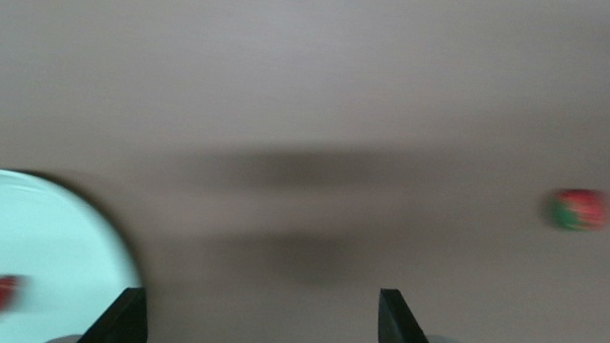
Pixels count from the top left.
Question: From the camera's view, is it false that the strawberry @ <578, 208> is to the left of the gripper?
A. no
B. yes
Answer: B.

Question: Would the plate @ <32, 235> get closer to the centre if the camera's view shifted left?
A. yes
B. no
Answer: A.

